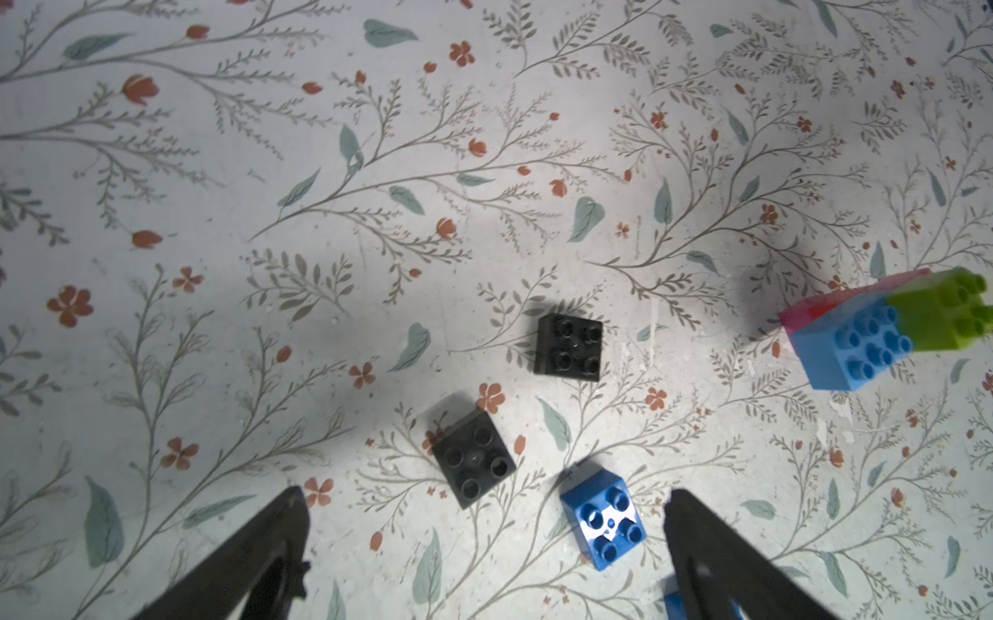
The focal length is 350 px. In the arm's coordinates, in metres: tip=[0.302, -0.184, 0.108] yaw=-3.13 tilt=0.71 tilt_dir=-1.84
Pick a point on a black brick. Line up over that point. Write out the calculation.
Black brick: at (471, 466)
Where the gripper would land: (461, 457)
Offset right in the image ≈ 0.005 m
Offset up in the image ≈ -0.004 m
Image right, in the arm's axes = (cos(yaw), sin(yaw)) = (cos(-3.13), sin(-3.13)) = (-1.000, -0.012)
Image up, in the arm's axes = (-sin(yaw), cos(yaw)) = (0.012, -1.000)
Move = offset right · image right + offset up · image up = 0.005 · (-1.000, -0.012) + (-0.004) · (0.012, -1.000) = (-0.005, 0.004) m
Target = tip + move = (0.302, -0.184) + (-0.005, 0.004) = (0.297, -0.180) m
Length of the move = √((-0.005)² + 0.004²) = 0.006 m
Lined up already (within 0.02 m)? 0.006 < 0.02, so yes
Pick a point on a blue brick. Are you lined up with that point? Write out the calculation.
Blue brick: at (603, 517)
Where the gripper would land: (461, 457)
Offset right in the image ≈ 0.072 m
Offset up in the image ≈ -0.030 m
Image right, in the arm's axes = (cos(yaw), sin(yaw)) = (cos(-3.13), sin(-3.13)) = (-1.000, -0.012)
Image up, in the arm's axes = (-sin(yaw), cos(yaw)) = (0.012, -1.000)
Move = offset right · image right + offset up · image up = 0.072 · (-1.000, -0.012) + (-0.030) · (0.012, -1.000) = (-0.072, 0.029) m
Target = tip + move = (0.302, -0.184) + (-0.072, 0.029) = (0.230, -0.155) m
Length of the move = √((-0.072)² + 0.029²) = 0.078 m
Lined up (within 0.02 m)? 0.078 ≥ 0.02, so no
